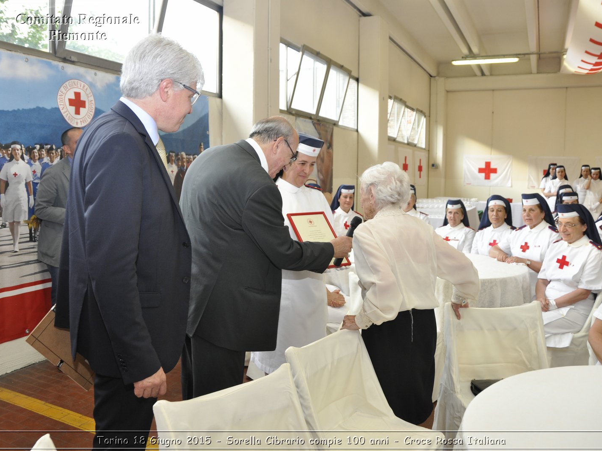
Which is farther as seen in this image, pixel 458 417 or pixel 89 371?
pixel 458 417

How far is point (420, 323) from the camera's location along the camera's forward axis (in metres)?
2.28

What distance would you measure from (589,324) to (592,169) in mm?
11224

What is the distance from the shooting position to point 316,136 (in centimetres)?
789

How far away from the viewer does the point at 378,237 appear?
2.17 m

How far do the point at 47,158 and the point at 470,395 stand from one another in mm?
3320

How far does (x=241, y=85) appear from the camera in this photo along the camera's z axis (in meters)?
5.81

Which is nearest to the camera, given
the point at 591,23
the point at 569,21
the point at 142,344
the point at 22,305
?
the point at 142,344

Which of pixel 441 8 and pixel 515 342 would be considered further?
pixel 441 8

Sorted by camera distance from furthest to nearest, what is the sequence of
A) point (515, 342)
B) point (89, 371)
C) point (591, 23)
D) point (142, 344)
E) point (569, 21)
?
point (569, 21) → point (591, 23) → point (515, 342) → point (89, 371) → point (142, 344)

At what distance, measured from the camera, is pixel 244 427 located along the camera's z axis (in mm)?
1475

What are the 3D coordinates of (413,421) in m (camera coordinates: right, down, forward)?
(0.51, 0.90, 2.28)

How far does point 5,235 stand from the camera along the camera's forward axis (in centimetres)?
352

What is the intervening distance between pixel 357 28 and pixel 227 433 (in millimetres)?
9454

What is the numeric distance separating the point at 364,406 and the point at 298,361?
514 millimetres

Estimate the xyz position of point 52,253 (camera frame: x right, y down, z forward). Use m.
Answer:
(-1.87, 0.21, 3.77)

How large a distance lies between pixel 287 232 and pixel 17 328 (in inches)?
106

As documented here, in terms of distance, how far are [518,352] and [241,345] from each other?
141 cm

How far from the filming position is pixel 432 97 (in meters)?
15.5

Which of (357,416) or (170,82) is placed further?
(357,416)

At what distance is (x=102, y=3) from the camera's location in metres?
4.26

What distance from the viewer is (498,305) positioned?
380 cm

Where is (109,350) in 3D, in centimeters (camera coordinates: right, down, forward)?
(-58, 38, 152)
